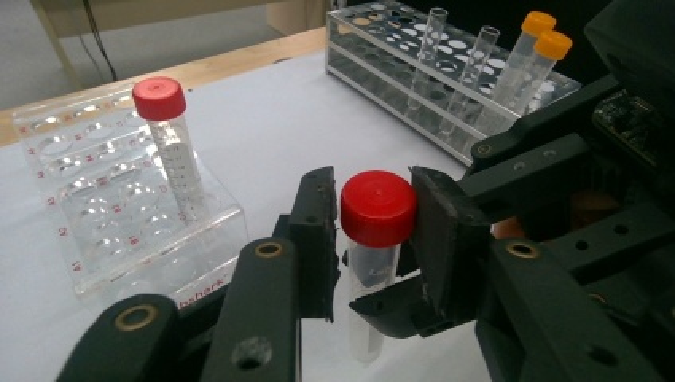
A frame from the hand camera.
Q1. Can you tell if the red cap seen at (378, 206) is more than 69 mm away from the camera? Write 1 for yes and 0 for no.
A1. 1

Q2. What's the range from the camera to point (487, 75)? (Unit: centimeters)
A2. The depth is 30.1 cm.

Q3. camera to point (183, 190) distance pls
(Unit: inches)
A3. Around 7.3 in.

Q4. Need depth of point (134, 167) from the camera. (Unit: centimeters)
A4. 19.7 cm from the camera.

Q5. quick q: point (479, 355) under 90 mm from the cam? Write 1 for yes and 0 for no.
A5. 0

